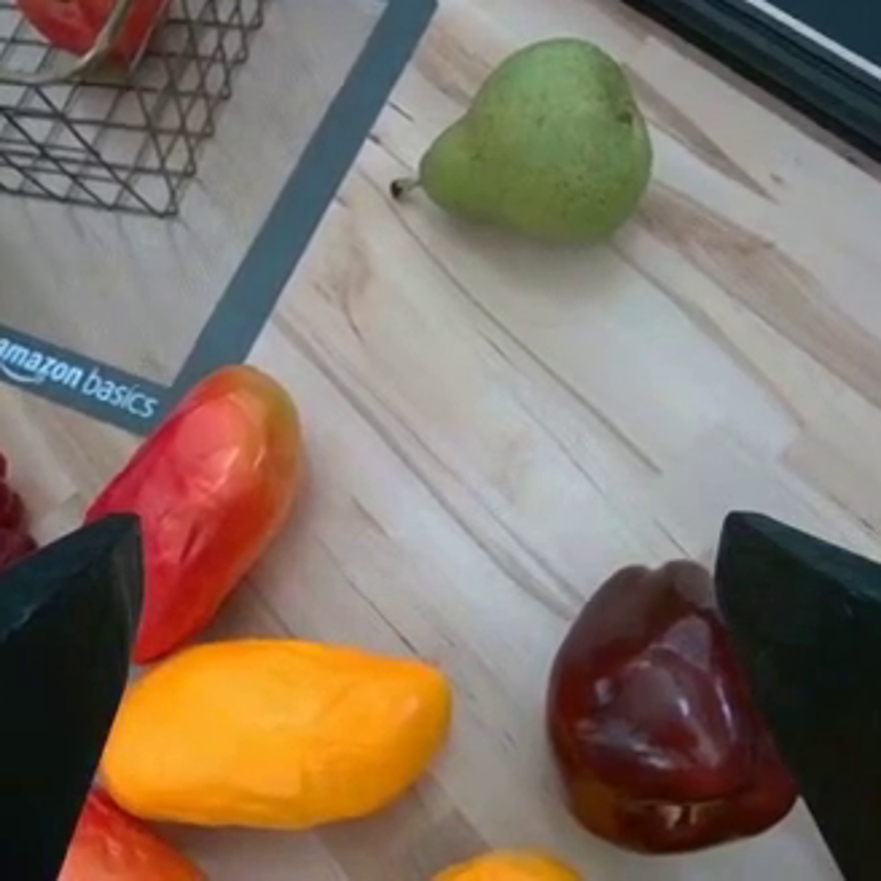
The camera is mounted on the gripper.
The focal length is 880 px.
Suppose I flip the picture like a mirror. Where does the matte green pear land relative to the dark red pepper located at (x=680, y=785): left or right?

Right

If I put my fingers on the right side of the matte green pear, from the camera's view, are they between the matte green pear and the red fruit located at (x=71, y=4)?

No

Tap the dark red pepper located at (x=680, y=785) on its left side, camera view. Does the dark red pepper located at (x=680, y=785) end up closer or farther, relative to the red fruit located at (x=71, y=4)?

Farther

